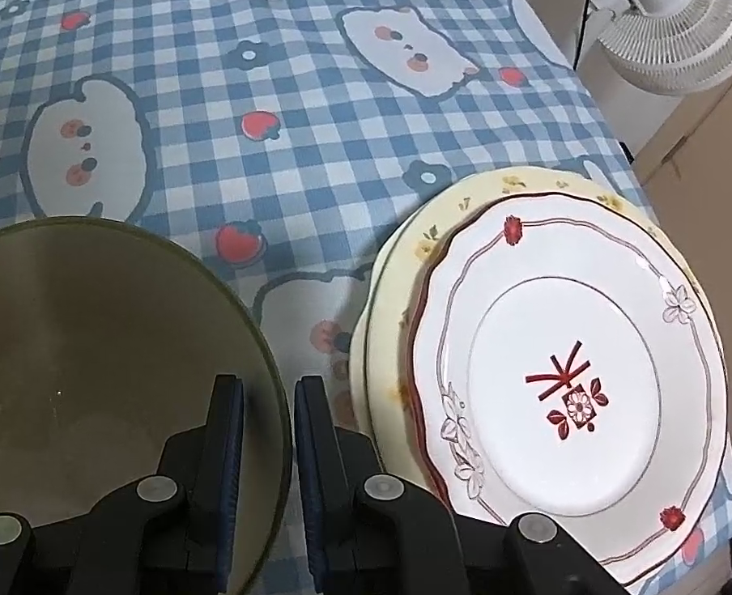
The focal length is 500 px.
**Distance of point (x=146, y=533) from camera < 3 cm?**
No

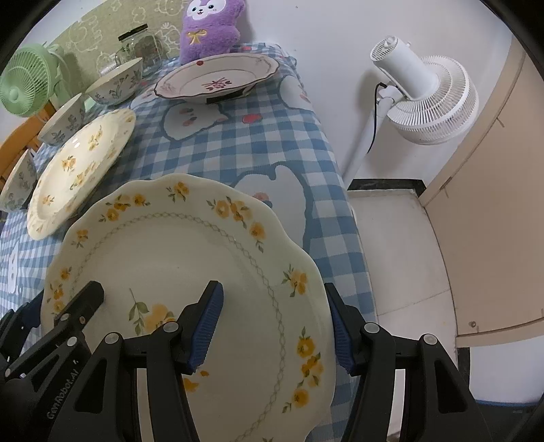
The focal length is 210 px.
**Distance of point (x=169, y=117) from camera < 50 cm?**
Yes

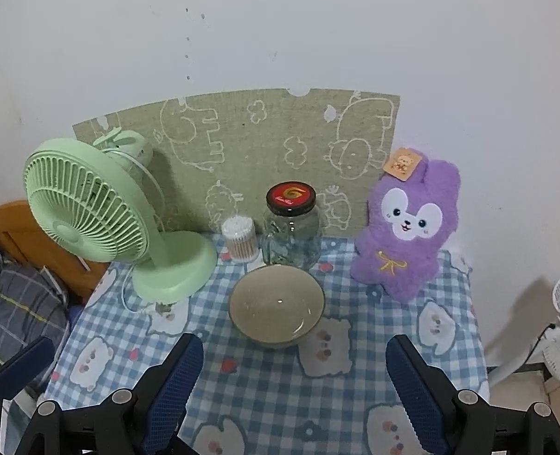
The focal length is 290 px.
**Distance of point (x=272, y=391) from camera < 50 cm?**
Yes

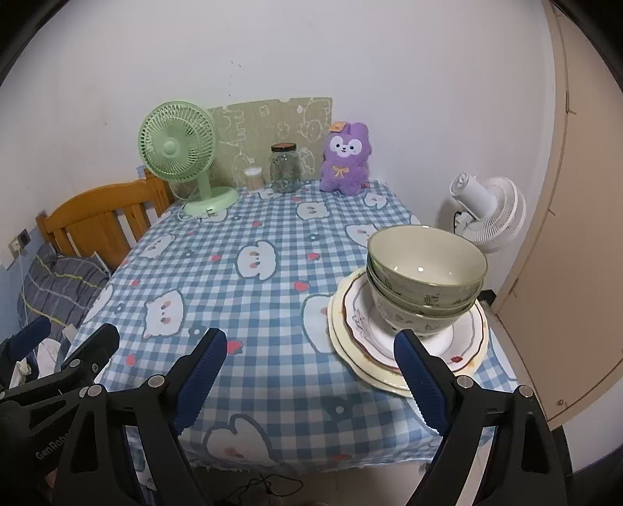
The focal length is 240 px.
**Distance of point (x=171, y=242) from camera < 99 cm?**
Yes

